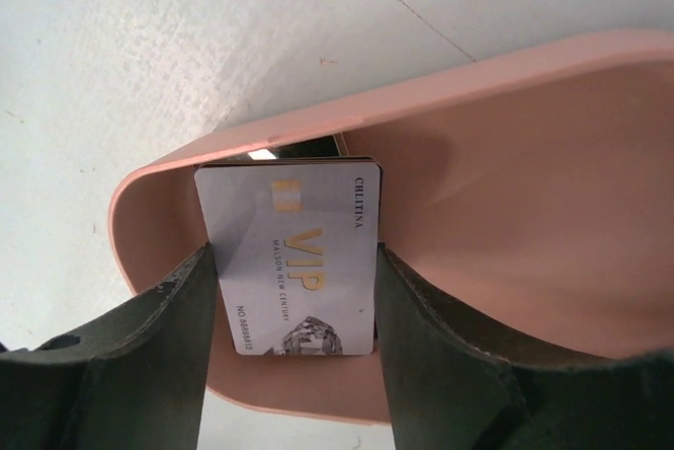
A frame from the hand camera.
In this image, how far are the gripper's fingertips from the silvery card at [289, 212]?
around 1.9 cm
